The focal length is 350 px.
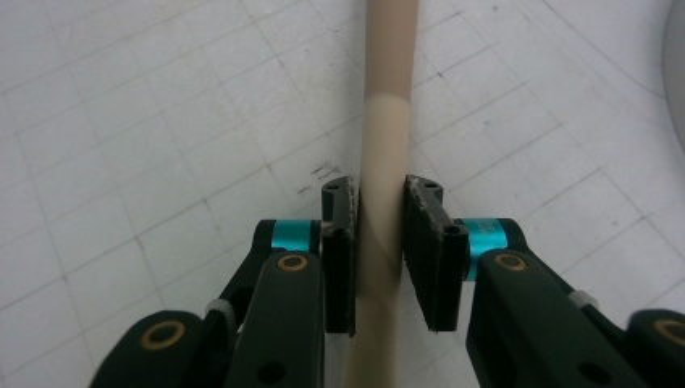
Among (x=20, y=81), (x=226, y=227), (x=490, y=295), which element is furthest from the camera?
(x=20, y=81)

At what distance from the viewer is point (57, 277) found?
11.0cm

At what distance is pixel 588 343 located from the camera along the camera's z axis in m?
0.05

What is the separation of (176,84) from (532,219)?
0.13 m

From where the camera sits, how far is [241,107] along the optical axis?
12.7cm

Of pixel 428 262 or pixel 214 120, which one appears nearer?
pixel 428 262

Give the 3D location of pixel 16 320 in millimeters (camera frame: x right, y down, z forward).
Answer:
(-99, 39, 106)

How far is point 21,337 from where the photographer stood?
105 mm

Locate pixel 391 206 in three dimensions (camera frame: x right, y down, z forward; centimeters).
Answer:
(1.3, 0.3, 9.3)

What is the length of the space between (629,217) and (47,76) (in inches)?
8.39

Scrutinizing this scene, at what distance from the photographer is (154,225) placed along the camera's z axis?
11.4 cm

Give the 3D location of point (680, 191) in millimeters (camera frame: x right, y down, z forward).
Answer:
(109, -1, 112)

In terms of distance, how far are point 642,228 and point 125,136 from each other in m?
0.17

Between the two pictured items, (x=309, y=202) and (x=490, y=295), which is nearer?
(x=490, y=295)

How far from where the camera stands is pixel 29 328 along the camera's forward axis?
105 millimetres

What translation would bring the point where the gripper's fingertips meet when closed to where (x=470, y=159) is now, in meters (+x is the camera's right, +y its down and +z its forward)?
(0.034, -0.018, 0.006)

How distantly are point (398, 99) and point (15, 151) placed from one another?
136 millimetres

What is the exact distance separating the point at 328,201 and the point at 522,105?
3.27 inches

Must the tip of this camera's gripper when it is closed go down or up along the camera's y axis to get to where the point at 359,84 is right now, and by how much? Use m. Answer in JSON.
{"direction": "up", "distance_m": 0.046}

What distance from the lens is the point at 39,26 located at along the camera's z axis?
0.470 feet

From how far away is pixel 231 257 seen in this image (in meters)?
0.11

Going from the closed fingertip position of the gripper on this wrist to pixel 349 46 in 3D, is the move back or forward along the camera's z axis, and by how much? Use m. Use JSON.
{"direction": "forward", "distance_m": 0.022}

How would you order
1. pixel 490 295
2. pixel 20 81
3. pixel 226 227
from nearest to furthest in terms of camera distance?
pixel 490 295 < pixel 226 227 < pixel 20 81

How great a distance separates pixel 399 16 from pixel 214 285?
98 millimetres

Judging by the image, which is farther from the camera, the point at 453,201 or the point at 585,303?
the point at 453,201

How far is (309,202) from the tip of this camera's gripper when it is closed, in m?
0.02

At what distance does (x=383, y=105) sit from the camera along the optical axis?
0.316 feet
